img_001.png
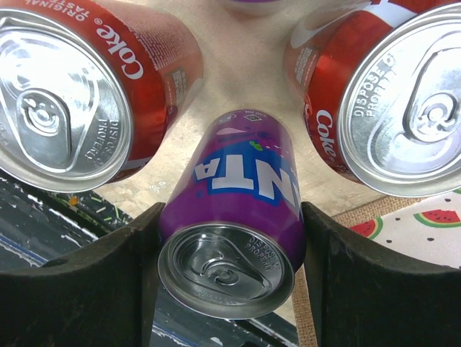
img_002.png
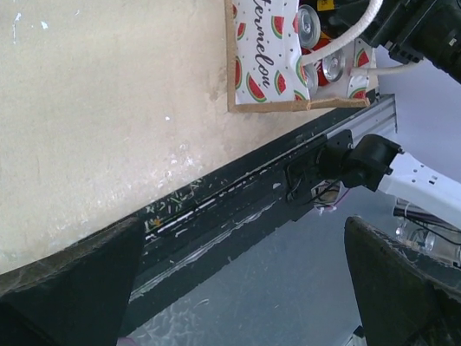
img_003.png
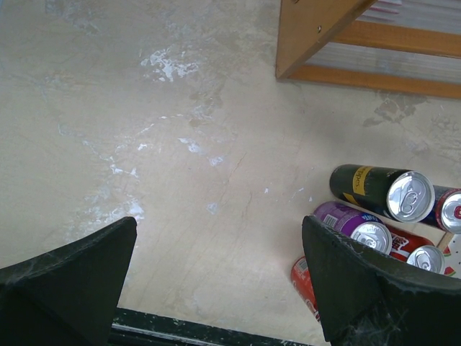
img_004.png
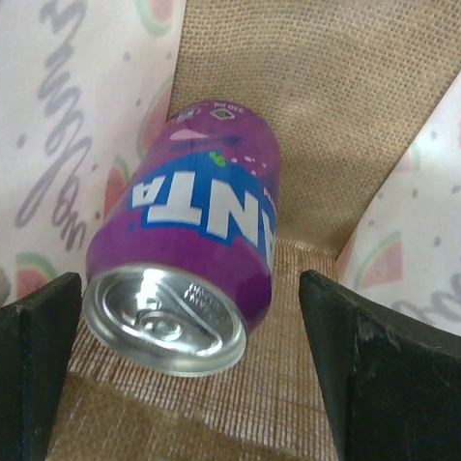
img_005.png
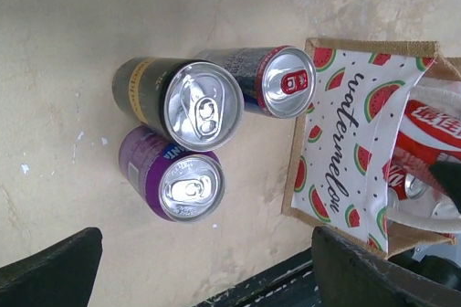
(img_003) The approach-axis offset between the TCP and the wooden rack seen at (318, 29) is 192mm.
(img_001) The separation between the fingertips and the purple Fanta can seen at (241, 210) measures 50mm.
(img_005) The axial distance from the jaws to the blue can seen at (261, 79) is 134mm.
